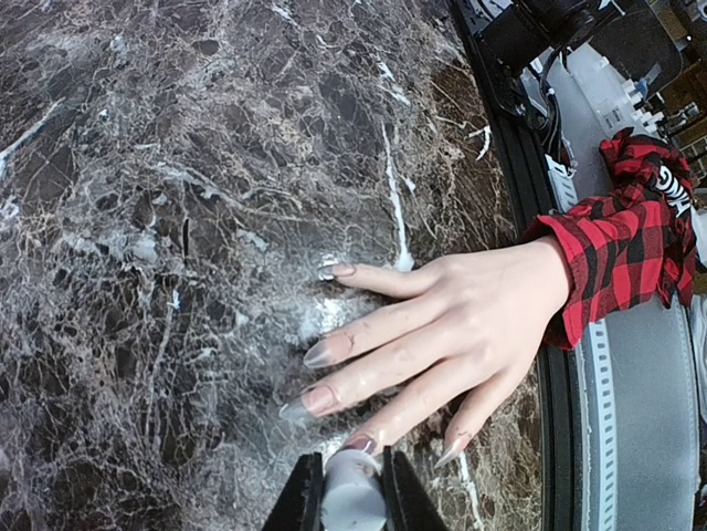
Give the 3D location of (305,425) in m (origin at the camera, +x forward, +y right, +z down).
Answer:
(0.155, -0.017, 0.069)

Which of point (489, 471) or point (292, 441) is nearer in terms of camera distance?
point (292, 441)

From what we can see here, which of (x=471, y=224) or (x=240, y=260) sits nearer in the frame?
(x=240, y=260)

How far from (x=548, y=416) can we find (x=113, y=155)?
30.8 cm

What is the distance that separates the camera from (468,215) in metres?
0.25

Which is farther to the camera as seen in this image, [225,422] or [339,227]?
[339,227]

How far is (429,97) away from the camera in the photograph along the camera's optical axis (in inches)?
10.88

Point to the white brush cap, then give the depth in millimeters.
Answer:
[351, 497], 68 millimeters

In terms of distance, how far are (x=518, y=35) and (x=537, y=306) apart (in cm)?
28.6

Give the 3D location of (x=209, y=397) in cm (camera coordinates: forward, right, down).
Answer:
(14.1, -5.4, 5.2)

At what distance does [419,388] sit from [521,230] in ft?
0.59

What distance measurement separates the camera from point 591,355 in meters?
0.27

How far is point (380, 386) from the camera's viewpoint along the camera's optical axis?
14.6 cm

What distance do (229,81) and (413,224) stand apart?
13.7 centimetres

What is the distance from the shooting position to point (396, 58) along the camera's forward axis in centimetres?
27.7

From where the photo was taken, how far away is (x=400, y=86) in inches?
10.36

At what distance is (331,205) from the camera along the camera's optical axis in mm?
198

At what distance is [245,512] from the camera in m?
0.13
